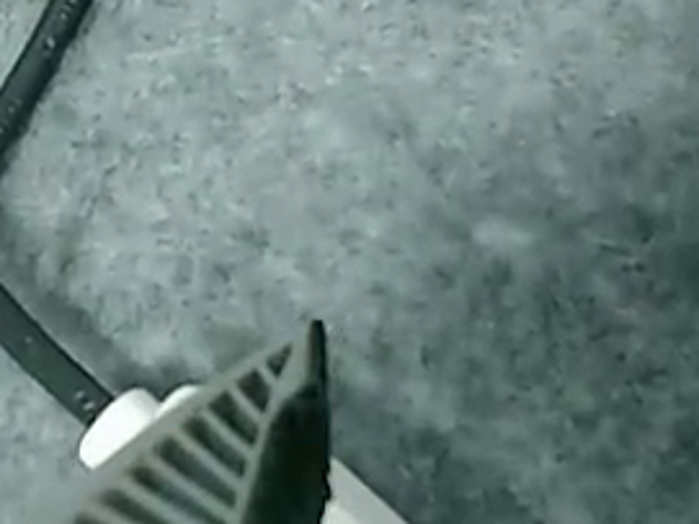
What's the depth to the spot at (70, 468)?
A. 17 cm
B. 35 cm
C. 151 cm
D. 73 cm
A
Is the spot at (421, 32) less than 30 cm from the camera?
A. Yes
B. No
A
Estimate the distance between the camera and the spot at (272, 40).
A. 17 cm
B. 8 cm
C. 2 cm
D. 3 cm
A
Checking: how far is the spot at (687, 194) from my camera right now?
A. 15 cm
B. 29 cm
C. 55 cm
A
